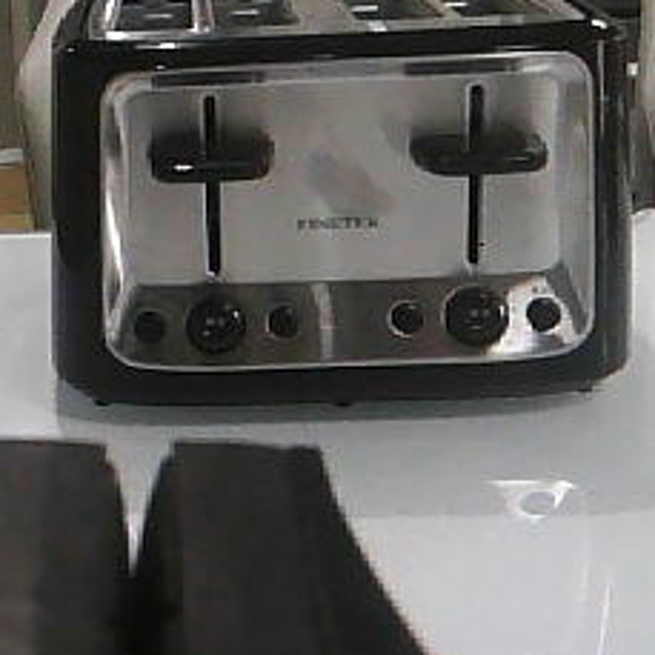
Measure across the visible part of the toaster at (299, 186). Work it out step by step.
Physical span ≈ 25.2 cm
Opposite edges: (54, 193), (626, 179)
Span in pixels = √((626 - 54)² + (193 - 179)²) = 572 px
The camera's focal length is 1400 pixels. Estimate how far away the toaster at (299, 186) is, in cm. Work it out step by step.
Depth = focal length × physical span / span in pixels = 1400 × 25.2 / 572 = 61.7 cm
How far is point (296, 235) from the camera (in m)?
0.624
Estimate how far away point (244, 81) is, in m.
0.605
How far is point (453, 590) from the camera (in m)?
0.499
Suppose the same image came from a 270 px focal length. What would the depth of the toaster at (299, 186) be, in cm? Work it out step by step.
Depth = focal length × physical span / span in pixels = 270 × 25.2 / 572 = 11.9 cm
